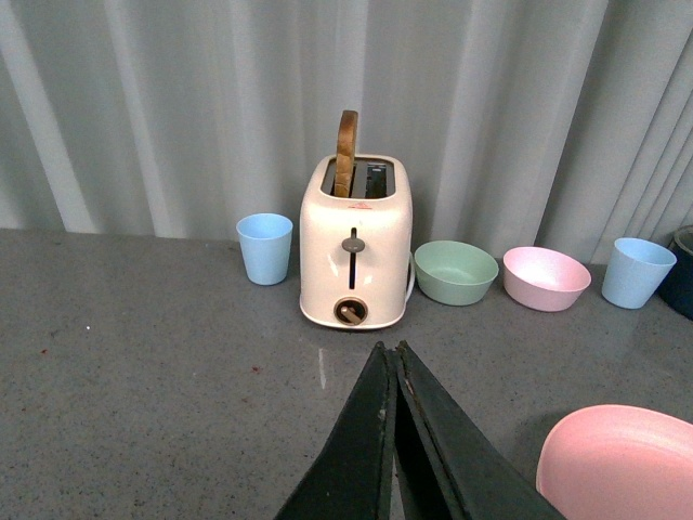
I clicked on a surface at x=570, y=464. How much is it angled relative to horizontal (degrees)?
35

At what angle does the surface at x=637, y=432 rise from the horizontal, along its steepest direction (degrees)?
50

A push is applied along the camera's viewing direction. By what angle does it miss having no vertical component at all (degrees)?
30

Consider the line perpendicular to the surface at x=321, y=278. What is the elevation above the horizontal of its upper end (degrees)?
2

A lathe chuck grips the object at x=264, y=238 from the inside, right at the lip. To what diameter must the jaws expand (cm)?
7.4

